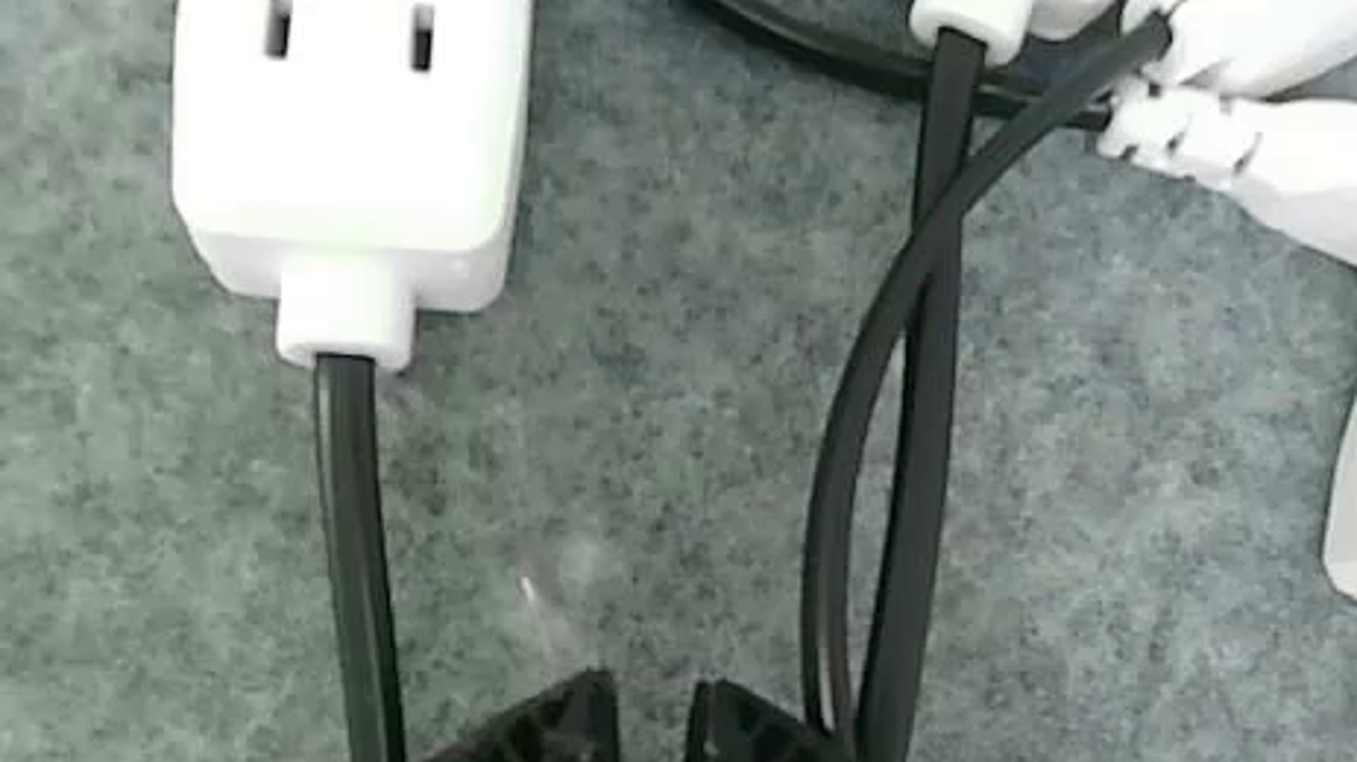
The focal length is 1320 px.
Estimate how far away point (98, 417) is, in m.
0.132
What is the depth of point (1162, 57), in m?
0.141
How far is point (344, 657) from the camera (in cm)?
12.4
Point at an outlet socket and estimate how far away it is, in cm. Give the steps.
Location: (356, 51)
Endpoints: (175, 68), (526, 91)
Size in pixels = sqrt((526 - 175)^2 + (91 - 68)^2) = 352 px
Physical size ≈ 3.0 cm
Distance = focal length * physical size / size in pixels = 1320 * 3.0 / 352 = 11.2 cm
